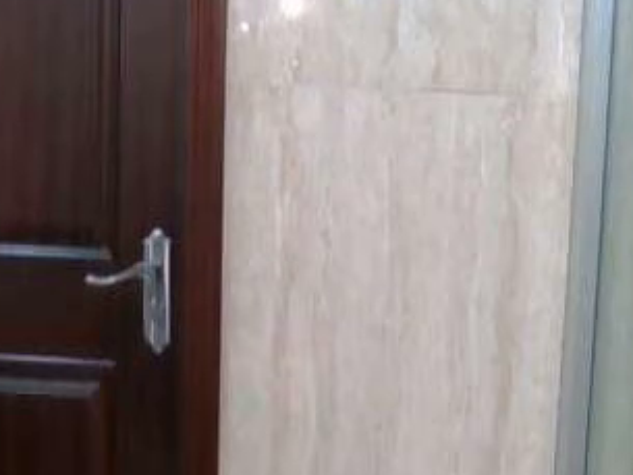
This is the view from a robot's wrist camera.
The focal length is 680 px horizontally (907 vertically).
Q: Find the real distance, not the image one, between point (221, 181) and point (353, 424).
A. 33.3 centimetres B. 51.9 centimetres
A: A
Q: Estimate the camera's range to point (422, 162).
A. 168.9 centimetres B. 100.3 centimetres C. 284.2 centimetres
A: B
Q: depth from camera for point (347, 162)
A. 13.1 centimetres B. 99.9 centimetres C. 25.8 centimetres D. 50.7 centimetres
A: B
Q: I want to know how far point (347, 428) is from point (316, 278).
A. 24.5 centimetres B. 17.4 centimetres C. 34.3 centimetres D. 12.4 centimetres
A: B
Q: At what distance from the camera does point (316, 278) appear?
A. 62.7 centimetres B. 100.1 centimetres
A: B
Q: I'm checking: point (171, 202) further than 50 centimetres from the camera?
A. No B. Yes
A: B
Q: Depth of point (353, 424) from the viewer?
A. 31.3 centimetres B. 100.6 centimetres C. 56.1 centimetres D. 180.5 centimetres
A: B
